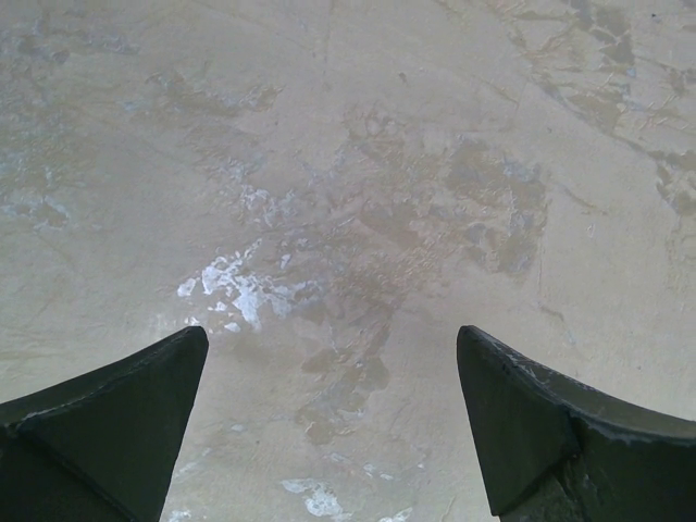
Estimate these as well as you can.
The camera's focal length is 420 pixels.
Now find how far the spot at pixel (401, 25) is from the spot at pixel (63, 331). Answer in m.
approximately 0.271 m
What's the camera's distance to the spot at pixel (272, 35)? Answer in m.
approximately 0.259 m
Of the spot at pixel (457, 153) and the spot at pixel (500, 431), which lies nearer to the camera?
the spot at pixel (500, 431)
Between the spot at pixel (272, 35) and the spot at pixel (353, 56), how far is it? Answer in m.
approximately 0.052 m
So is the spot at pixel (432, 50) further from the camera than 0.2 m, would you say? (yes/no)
yes
